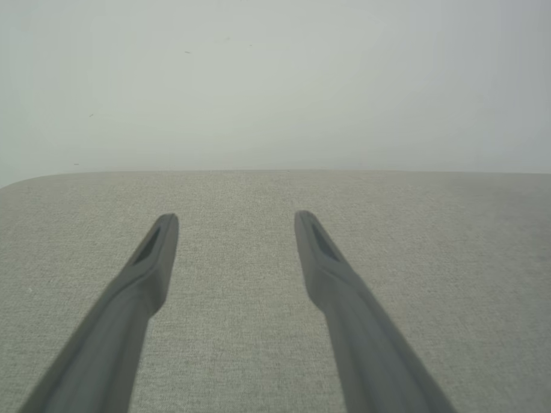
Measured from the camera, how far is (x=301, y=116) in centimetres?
61.3

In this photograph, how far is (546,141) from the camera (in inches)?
27.84

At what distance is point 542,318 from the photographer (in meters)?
0.252

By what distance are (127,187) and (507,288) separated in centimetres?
45.0

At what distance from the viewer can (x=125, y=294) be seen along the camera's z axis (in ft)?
0.226

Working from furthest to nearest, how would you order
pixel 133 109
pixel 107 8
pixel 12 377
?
pixel 133 109 → pixel 107 8 → pixel 12 377

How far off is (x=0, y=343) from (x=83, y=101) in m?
0.507

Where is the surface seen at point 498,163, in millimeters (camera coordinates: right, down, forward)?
(528, -103, 727)

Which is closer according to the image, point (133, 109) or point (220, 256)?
point (220, 256)

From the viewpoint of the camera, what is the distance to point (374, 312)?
0.068 metres

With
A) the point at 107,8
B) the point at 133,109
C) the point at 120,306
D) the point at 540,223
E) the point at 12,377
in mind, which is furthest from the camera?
the point at 133,109

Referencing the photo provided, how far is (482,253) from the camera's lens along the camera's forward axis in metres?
0.314

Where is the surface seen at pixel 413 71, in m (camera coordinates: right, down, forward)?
(0.271, -0.266, 0.590)

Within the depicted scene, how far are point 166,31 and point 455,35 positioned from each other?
0.537 metres

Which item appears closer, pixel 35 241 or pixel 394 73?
pixel 35 241

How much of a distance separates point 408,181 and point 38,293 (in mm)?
473

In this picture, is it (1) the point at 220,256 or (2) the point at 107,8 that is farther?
(2) the point at 107,8

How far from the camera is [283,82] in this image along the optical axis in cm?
57.4

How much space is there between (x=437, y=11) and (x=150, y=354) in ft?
2.240

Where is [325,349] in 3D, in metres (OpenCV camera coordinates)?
(0.035, 0.103, 0.217)

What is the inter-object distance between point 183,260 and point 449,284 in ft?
0.803

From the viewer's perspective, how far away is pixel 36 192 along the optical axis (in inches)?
15.47

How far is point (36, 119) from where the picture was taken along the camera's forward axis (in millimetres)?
559
